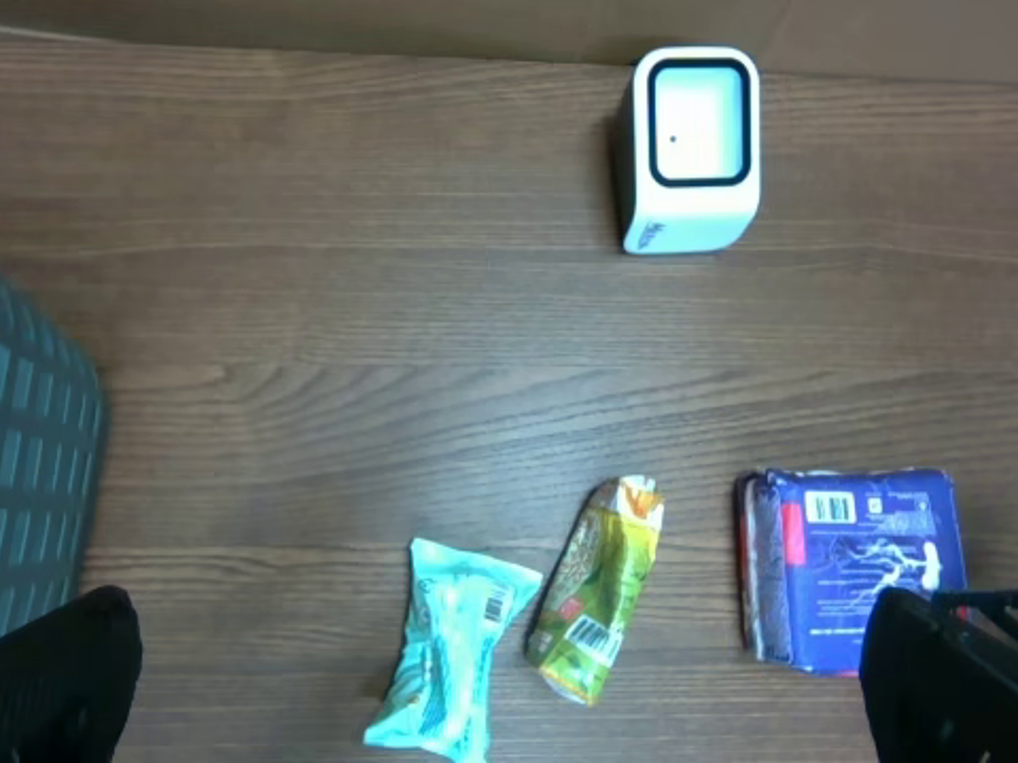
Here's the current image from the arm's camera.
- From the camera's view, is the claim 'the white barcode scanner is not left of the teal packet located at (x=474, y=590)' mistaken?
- no
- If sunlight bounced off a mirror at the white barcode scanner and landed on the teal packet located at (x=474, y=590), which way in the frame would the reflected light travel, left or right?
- left
